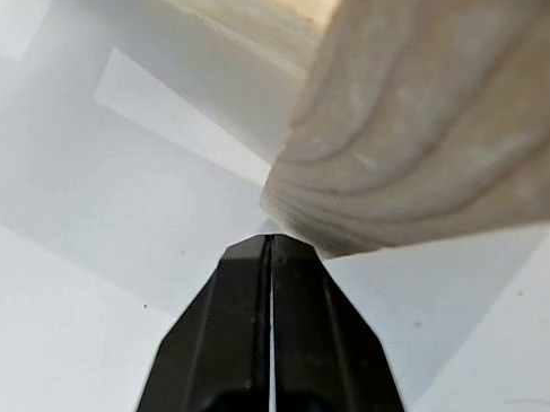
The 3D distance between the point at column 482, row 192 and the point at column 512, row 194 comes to 0.5 cm.
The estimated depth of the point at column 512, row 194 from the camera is 7.3 cm.
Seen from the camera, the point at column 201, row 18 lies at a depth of 12.5 cm.
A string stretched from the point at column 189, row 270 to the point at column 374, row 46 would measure 7.5 cm.
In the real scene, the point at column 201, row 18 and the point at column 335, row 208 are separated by 8.8 cm, point to point.
